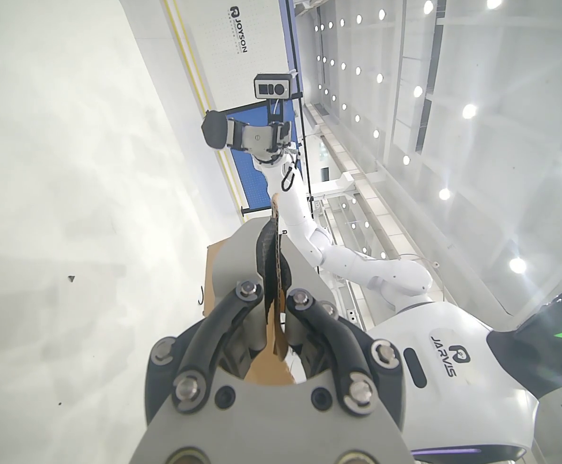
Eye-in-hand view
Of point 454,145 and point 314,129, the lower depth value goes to point 454,145.
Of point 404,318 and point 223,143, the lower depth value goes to point 223,143.
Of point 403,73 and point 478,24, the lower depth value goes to point 478,24.
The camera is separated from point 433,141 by 4.3 m.
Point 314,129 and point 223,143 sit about 7.6 m from each other.
